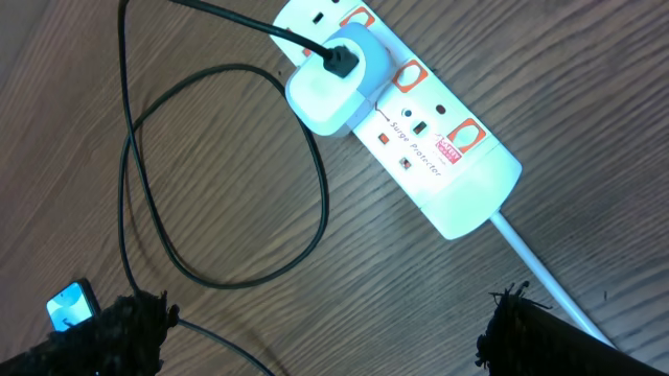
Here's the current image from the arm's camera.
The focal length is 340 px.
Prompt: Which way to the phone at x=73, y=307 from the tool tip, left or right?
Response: left

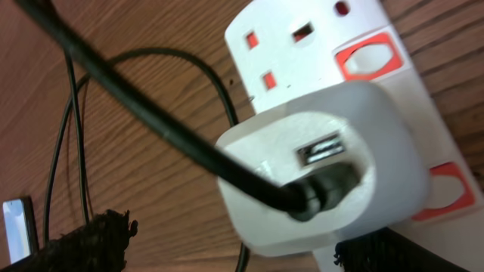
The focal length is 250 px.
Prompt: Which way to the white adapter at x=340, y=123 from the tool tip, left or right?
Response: right

